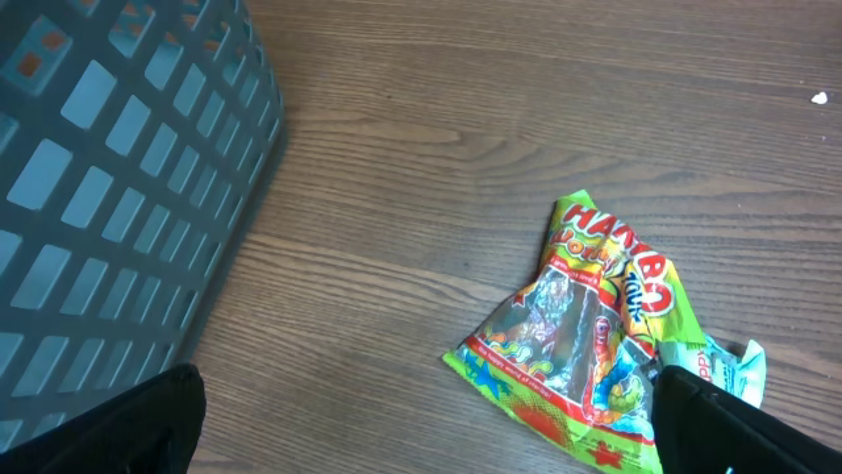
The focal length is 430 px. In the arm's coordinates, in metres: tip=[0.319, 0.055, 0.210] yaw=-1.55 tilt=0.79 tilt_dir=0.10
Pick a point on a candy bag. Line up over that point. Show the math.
Candy bag: pixel (557, 357)
Going straight down, the gripper lands at: (445, 388)
Offset right in the image ≈ 0.070 m
Offset up in the image ≈ 0.019 m
Image right, in the arm's axes = (cos(yaw), sin(yaw)) = (cos(-1.55), sin(-1.55)) = (0.021, -1.000)
Image up, in the arm's axes = (-sin(yaw), cos(yaw)) = (1.000, 0.021)
Move = offset right × image right + offset up × image up = 0.070 × (0.021, -1.000) + 0.019 × (1.000, 0.021) = (0.020, -0.070) m
Goal = tip + move = (0.319, 0.055) + (0.020, -0.070) = (0.339, -0.015) m
Length of the move = √(0.020² + (-0.070)²) = 0.073 m
Lined up already (within 0.02 m)? 0.073 ≥ 0.02, so no
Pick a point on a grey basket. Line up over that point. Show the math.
Grey basket: pixel (141, 109)
Going straight down, the gripper lands at: (445, 388)
Offset right in the image ≈ -0.137 m
Offset up in the image ≈ 0.122 m
Image right, in the arm's axes = (cos(yaw), sin(yaw)) = (cos(-1.55), sin(-1.55)) = (0.021, -1.000)
Image up, in the arm's axes = (-sin(yaw), cos(yaw)) = (1.000, 0.021)
Move = offset right × image right + offset up × image up = -0.137 × (0.021, -1.000) + 0.122 × (1.000, 0.021) = (0.119, 0.140) m
Goal = tip + move = (0.319, 0.055) + (0.119, 0.140) = (0.438, 0.195) m
Length of the move = √(0.119² + 0.140²) = 0.184 m
Lined up already (within 0.02 m)? 0.184 ≥ 0.02, so no
